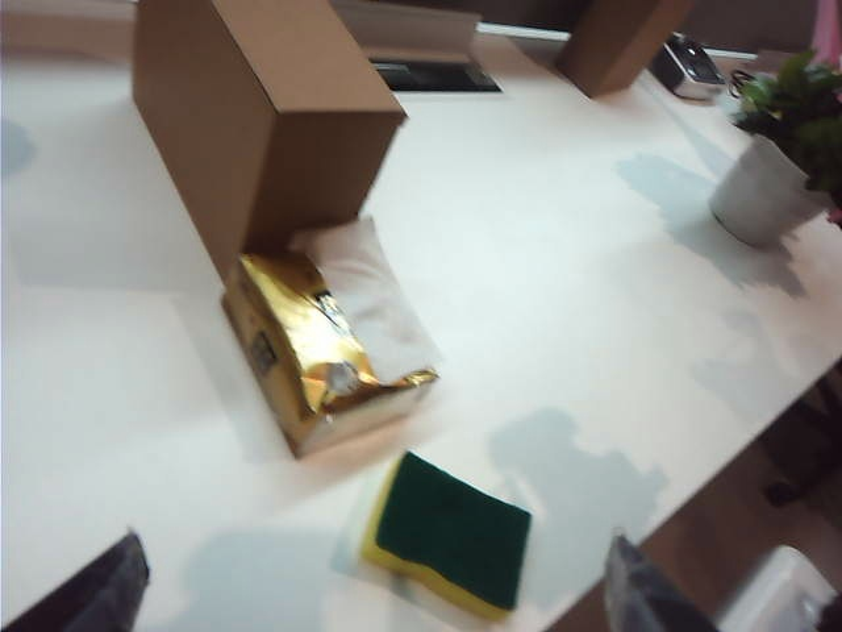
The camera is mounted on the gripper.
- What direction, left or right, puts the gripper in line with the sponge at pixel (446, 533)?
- Right
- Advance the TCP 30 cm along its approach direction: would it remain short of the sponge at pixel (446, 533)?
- No
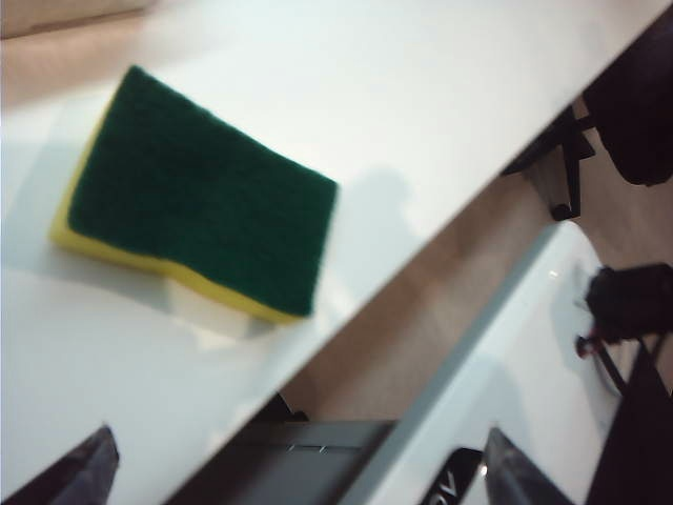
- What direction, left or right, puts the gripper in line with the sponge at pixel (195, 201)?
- Left
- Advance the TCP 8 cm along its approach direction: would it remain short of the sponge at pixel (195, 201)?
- Yes
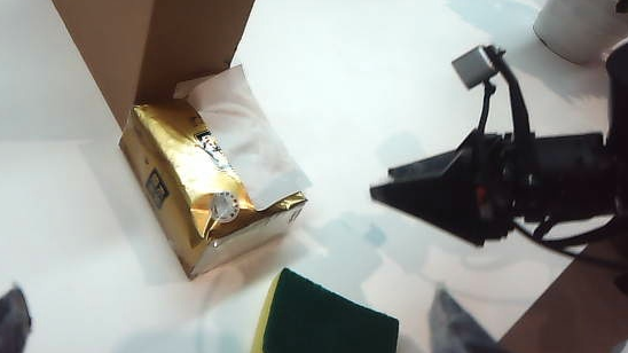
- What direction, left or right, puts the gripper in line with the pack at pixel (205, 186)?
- Left
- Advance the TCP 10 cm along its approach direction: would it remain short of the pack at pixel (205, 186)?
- Yes
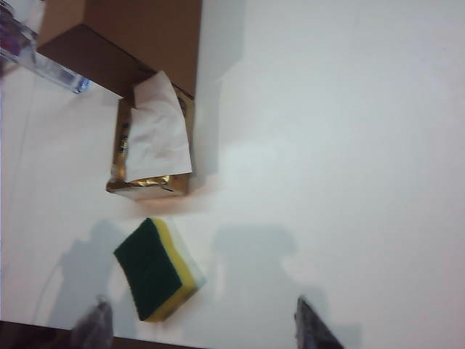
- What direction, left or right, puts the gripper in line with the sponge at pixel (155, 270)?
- Left
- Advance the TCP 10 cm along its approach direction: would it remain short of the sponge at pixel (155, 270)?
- Yes
